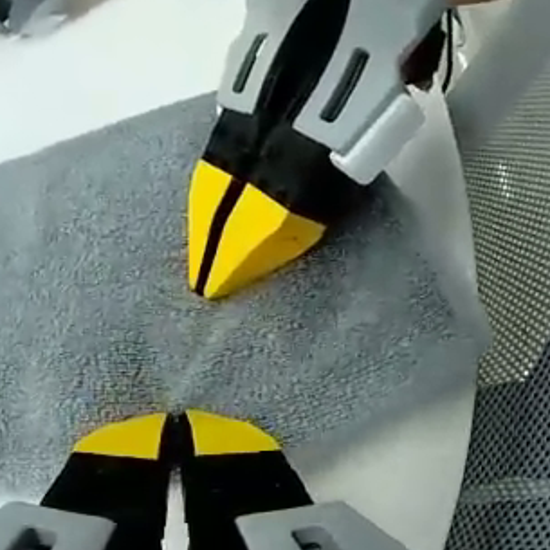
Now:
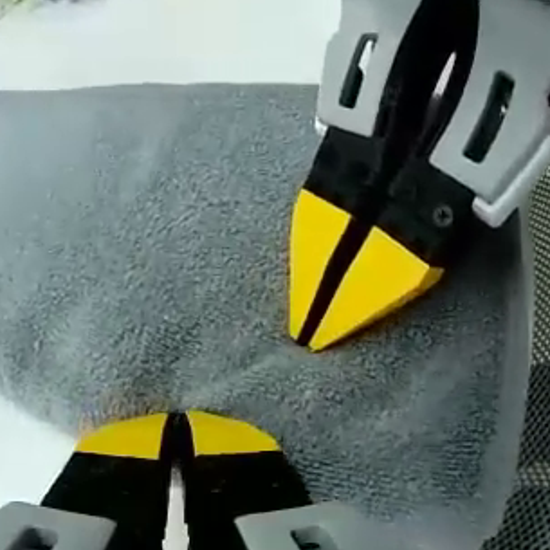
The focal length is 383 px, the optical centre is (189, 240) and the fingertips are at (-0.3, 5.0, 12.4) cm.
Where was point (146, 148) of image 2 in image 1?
[92, 185]
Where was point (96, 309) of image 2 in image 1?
[42, 364]
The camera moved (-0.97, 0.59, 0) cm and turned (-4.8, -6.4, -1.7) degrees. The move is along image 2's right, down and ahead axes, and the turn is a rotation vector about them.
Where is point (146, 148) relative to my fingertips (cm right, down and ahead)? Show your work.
Same point in image 1: (92, 185)
Lens distortion: too large to triangulate
Estimated depth ≈ 19.3 cm
Right of the camera = (x − centre x) × depth ÷ focal length = (146 − 189) × 19.3 ÷ 383 = -2.2 cm
Down from the camera = (y − centre y) × depth ÷ focal length = (148 − 240) × 19.3 ÷ 383 = -4.6 cm
From the fingertips = (right, down, depth) − fingertips = (-2.2, -4.6, 19.3) − (-0.3, 5.0, 12.4) = (-1.9, -9.6, 6.9) cm
Between the fingers? no
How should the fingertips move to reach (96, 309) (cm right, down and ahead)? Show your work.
Same point in image 1: (42, 364)
Lens distortion: too large to triangulate
Estimated depth ≈ 14.8 cm
Right of the camera = (x − centre x) × depth ÷ focal length = (96 − 189) × 14.8 ÷ 383 = -3.6 cm
Down from the camera = (y − centre y) × depth ÷ focal length = (309 − 240) × 14.8 ÷ 383 = 2.7 cm
From the fingertips = (right, down, depth) − fingertips = (-3.6, 2.7, 14.8) − (-0.3, 5.0, 12.4) = (-3.3, -2.3, 2.4) cm
Between the fingers? no
